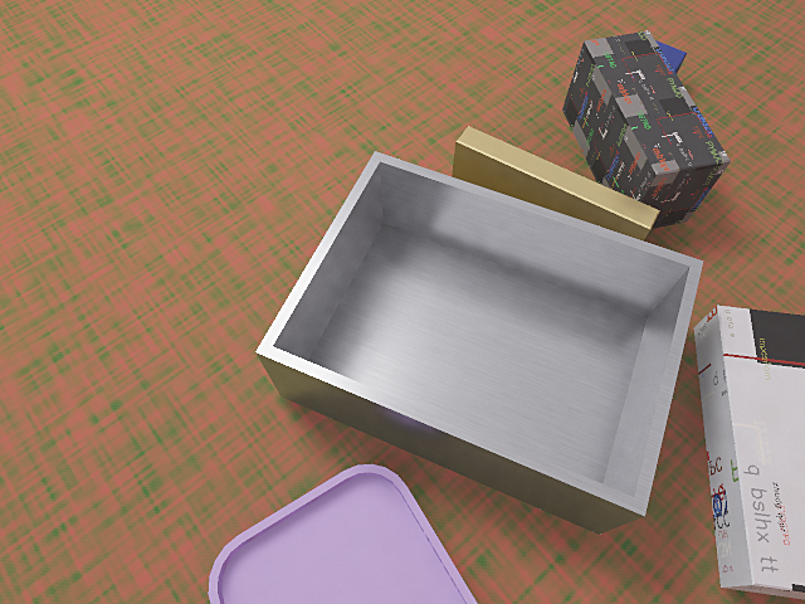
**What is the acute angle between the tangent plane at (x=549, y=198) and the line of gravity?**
approx. 0 deg

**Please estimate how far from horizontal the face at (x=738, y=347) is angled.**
approx. 0 deg

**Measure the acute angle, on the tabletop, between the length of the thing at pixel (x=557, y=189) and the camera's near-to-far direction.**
approx. 58 deg

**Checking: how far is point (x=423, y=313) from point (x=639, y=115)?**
approx. 167 mm

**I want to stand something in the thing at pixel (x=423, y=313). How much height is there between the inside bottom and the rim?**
approx. 56 mm

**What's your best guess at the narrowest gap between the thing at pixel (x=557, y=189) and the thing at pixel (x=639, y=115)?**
approx. 6 mm

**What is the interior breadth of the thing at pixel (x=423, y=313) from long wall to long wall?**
approx. 117 mm

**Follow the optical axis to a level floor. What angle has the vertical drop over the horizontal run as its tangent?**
approx. 62 deg

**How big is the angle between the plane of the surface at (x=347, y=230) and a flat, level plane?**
approx. 89 deg

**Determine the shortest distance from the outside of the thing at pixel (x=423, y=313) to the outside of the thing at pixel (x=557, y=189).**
approx. 26 mm

